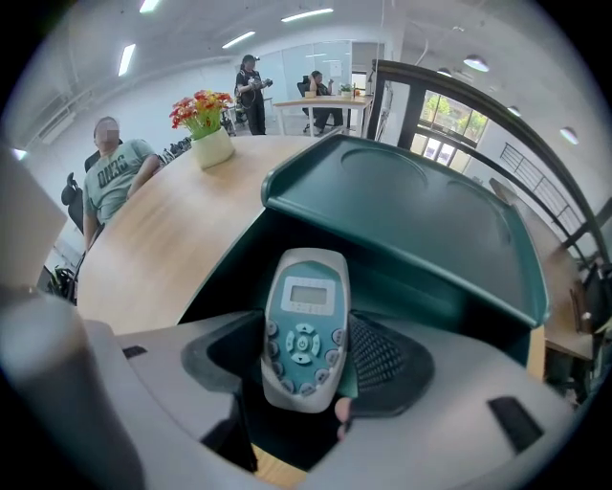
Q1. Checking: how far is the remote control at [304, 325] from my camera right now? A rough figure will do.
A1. Approx. 79 mm.

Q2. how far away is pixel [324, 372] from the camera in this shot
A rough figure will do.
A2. Approx. 67 mm.

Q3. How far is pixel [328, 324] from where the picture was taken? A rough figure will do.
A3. Approx. 81 mm.

